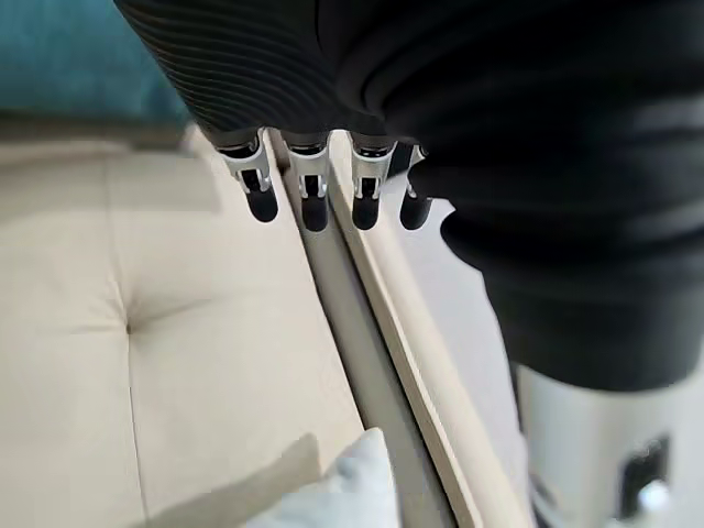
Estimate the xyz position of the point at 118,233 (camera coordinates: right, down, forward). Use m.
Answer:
(-0.271, -0.056, 0.389)

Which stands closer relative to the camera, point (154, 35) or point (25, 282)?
point (154, 35)

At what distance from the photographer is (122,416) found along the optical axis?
311 mm

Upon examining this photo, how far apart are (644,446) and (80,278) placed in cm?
44.7

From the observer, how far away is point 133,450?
303 mm

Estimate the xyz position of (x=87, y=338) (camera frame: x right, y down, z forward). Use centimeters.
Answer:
(-26.0, 5.2, 33.0)

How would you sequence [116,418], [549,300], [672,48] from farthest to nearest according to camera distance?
[116,418] → [549,300] → [672,48]

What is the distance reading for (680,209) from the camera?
0.05 metres

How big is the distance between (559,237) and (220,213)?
1.472 feet

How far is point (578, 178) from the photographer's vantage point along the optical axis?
5.3 centimetres

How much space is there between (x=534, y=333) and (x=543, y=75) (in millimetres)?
47

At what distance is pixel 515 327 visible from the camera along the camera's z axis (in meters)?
0.07

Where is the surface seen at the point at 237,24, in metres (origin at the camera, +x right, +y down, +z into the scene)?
(-0.023, -0.049, 0.065)

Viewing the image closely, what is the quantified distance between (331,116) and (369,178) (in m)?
0.07

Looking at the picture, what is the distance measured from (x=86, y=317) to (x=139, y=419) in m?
0.12

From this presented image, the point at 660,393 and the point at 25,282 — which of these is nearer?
the point at 660,393

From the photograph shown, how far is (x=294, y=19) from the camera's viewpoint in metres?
0.06

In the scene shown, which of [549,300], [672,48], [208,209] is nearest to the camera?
[672,48]

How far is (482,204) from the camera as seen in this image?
0.07 m

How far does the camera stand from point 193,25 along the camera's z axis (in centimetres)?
6.7

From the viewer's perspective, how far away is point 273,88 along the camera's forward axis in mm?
79
